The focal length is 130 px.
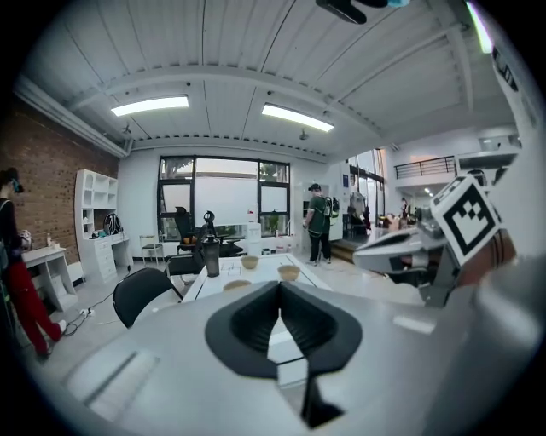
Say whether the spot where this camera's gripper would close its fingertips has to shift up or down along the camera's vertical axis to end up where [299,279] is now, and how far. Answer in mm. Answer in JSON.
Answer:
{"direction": "down", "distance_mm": 254}

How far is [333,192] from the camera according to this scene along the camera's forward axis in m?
3.854

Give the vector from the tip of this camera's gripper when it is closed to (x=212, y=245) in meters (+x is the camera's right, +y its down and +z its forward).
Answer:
(-0.316, 0.087, 0.471)

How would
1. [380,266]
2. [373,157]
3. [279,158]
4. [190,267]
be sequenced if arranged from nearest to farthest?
[380,266] < [190,267] < [279,158] < [373,157]

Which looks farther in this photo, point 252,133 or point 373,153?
point 373,153

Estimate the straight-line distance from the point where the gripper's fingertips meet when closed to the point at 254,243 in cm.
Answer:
272.3

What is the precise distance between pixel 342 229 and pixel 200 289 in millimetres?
3808

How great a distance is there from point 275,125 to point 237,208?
2.120 m

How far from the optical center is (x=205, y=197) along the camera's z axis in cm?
293.2

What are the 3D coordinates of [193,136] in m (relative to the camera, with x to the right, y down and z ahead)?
(-1.896, -1.846, 2.358)

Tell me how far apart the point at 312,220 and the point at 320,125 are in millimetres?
1687

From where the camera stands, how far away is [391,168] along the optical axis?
4.966m

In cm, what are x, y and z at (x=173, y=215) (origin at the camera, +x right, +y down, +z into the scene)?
(-251.5, -4.8, 266.8)

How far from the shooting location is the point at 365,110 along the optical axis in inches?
60.86

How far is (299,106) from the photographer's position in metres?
1.715

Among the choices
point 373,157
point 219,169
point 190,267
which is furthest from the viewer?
point 373,157

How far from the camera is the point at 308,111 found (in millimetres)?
1819

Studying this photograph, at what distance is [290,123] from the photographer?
2.203 meters

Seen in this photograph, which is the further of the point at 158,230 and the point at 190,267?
the point at 158,230

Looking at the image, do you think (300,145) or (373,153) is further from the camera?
(373,153)

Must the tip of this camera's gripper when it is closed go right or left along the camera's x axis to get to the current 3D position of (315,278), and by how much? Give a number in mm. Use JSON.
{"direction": "right", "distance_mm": 186}

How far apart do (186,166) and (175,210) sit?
3.702 ft

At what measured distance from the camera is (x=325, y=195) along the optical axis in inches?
127.81

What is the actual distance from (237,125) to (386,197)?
7.101 metres

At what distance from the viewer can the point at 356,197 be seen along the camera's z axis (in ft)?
13.488

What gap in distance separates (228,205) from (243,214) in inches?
17.74

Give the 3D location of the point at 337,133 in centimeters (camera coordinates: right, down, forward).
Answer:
(135.6, -186.3, 239.6)
